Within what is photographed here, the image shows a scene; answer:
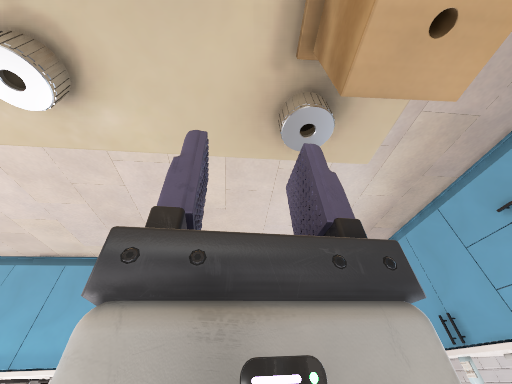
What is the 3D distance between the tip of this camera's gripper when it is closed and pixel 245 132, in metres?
0.08

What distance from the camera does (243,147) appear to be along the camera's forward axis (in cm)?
21.1

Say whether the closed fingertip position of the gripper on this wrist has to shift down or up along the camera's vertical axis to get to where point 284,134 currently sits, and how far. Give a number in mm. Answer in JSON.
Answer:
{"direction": "up", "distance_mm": 29}

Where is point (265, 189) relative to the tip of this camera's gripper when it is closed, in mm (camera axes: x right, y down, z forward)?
(64, 1, 1265)

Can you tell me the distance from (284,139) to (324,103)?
4.0 cm

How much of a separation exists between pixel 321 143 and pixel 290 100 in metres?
0.04

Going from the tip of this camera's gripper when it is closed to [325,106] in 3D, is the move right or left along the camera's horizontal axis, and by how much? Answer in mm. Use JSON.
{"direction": "right", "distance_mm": 55}

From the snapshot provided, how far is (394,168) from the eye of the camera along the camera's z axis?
1292 millimetres

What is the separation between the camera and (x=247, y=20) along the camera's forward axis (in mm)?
136

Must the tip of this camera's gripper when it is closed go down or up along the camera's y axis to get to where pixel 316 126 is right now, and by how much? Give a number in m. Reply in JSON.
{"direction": "up", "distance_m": 0.034}

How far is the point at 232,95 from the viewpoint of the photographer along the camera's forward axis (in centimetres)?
17.2

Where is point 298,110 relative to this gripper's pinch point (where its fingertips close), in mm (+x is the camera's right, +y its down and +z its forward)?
(34, -42, 29)

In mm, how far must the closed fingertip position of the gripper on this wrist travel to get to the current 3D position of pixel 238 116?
74

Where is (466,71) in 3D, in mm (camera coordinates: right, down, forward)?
(95, -54, 97)

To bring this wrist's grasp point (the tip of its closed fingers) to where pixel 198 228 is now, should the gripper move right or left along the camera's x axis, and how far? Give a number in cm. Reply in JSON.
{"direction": "left", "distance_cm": 2.4}

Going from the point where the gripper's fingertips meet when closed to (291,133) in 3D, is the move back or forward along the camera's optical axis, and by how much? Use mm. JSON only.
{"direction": "forward", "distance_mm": 44}

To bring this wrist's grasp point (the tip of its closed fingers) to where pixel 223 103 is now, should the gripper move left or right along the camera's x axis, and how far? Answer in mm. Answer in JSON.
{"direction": "left", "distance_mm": 24}

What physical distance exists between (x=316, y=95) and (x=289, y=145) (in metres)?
0.04

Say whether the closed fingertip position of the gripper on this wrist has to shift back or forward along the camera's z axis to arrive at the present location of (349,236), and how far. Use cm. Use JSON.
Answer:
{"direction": "back", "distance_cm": 4.9}

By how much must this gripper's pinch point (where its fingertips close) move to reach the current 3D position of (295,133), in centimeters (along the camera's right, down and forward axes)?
(3.4, -3.0, 4.4)
